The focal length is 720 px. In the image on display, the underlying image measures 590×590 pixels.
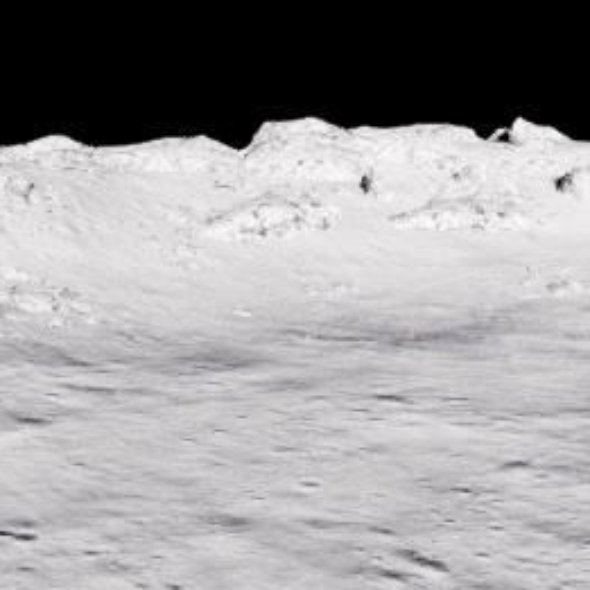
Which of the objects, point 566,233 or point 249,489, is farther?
point 566,233

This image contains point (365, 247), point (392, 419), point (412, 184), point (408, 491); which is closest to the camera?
point (408, 491)

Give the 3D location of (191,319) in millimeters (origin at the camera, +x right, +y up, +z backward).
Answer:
(-5015, -1265, -34180)

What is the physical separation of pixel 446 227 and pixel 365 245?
8.23 m

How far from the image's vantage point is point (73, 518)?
1445cm

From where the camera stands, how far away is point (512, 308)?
42093mm

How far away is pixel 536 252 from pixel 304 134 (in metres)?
26.5

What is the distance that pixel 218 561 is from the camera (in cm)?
1336

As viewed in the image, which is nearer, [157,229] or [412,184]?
[157,229]

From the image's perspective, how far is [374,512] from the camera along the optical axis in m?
16.0

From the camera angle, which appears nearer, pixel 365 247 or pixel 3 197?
pixel 3 197

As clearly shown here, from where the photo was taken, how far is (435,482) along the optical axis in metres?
17.8

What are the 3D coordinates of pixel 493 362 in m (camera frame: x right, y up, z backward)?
(7.92, -2.82, -29.50)

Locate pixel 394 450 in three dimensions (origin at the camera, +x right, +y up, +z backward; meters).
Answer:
(2.66, -4.28, -19.55)

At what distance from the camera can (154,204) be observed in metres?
50.8

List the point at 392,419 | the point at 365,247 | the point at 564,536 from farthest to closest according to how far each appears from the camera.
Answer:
the point at 365,247, the point at 392,419, the point at 564,536

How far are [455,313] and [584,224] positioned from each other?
80.6ft

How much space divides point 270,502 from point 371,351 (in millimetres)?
15746

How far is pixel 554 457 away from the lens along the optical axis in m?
19.8

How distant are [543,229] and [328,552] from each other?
161 feet

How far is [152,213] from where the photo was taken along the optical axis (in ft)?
160

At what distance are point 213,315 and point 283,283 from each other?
27.0ft

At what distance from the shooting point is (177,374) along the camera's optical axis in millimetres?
25626
